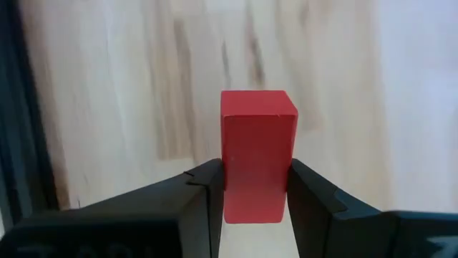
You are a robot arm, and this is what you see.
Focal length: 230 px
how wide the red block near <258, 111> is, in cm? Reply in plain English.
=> The physical width of the red block near <258, 111> comes out to 2.8 centimetres.
